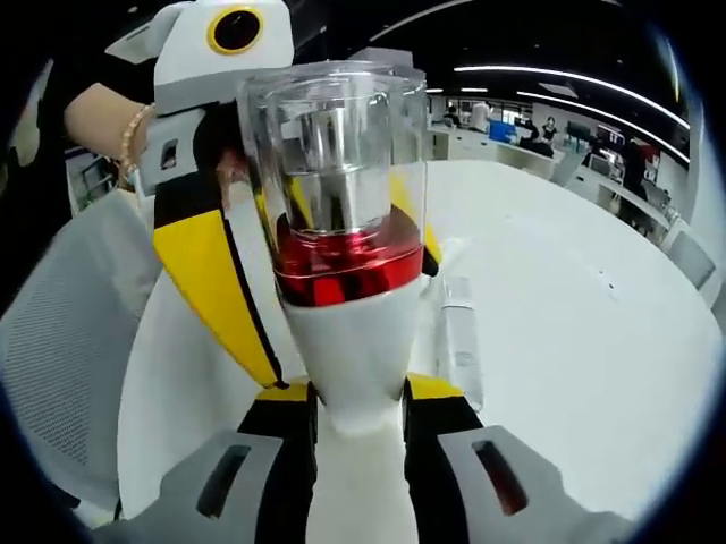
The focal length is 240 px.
Of the bottle at (352, 306) and pixel (501, 258), the one in front from the camera's view is the bottle at (352, 306).
The depth at pixel (486, 172) is 68 centimetres.
The Euclidean distance from pixel (414, 422) to the bottle at (352, 306) measures 5 centimetres.
The distance between the lens and pixel (231, 226) is 41 centimetres.
